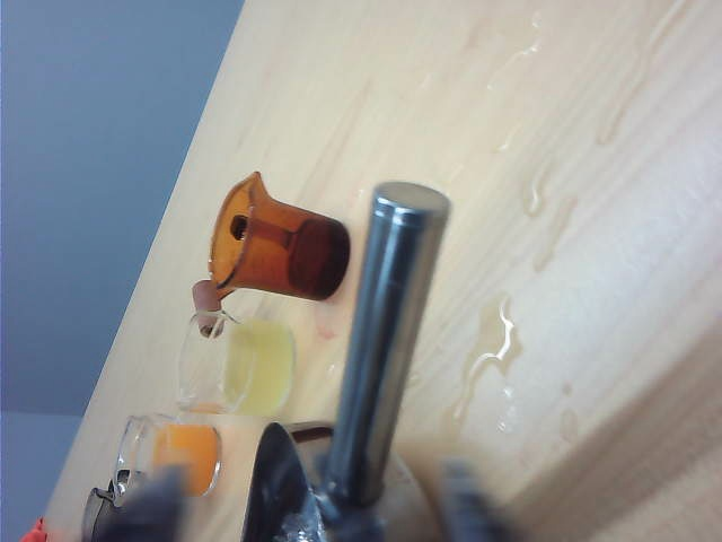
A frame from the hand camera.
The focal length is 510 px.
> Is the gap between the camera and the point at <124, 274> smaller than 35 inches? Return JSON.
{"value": false}
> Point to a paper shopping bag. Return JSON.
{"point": null}
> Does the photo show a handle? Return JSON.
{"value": true}
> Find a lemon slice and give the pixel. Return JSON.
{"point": null}
